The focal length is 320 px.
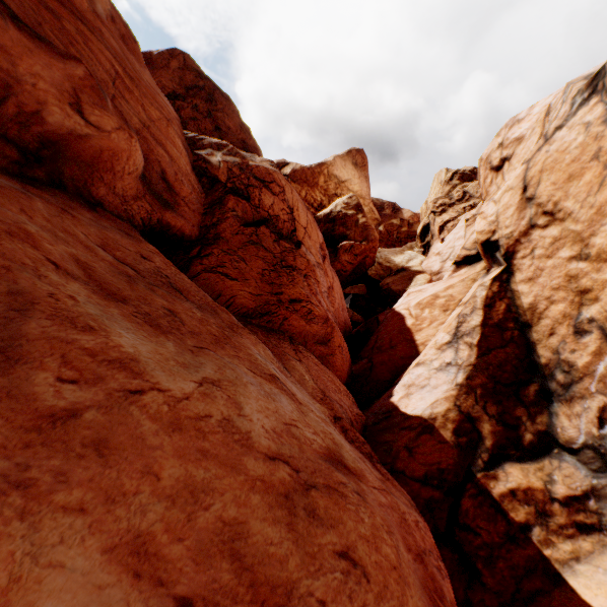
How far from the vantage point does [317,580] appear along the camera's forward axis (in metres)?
4.31

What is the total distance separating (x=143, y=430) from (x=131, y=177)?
11013 mm

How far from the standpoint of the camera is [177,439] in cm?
447

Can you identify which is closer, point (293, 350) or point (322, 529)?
point (322, 529)

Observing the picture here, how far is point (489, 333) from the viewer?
12876 mm

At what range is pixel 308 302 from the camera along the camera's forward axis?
52.8 ft

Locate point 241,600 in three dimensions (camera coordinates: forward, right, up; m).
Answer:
(3.80, -0.74, -3.51)

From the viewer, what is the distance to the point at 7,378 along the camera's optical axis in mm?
3816

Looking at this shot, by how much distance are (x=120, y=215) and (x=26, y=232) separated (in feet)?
20.3

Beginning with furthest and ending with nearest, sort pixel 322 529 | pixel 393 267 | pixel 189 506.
pixel 393 267 → pixel 322 529 → pixel 189 506

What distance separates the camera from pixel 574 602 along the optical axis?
26.9ft

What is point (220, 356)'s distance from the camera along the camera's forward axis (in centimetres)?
687

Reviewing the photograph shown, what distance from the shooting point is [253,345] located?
902cm

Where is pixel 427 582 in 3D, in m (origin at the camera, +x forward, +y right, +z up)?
(6.00, 2.34, -5.24)

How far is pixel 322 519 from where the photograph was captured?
5023 millimetres

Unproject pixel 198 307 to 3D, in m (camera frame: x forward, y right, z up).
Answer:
(9.21, -2.96, -0.11)

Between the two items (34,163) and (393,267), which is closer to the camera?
(34,163)

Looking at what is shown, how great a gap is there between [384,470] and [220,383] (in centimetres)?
587

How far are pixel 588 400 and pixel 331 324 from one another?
1007cm

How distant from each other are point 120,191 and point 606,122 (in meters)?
16.5

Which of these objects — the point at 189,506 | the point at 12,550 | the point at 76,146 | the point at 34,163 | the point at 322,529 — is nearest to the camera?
the point at 12,550

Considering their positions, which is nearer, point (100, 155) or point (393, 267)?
point (100, 155)

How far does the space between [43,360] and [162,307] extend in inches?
125
